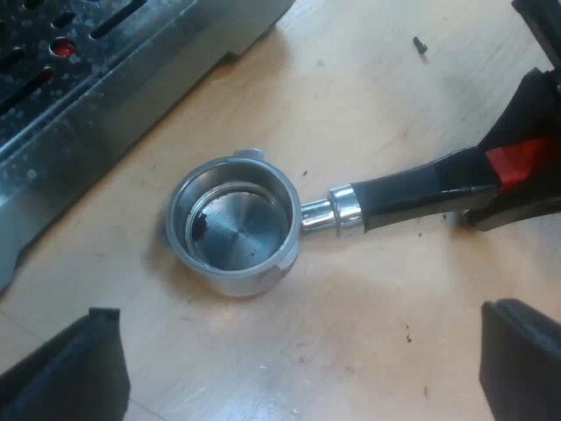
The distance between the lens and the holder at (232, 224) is 25.6 cm.
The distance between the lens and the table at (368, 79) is 34.7 cm.
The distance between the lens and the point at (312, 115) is 32.2 cm.
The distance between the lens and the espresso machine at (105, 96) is 23.1 cm.
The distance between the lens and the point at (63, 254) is 24.9 cm.
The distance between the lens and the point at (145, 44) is 24.5 cm.
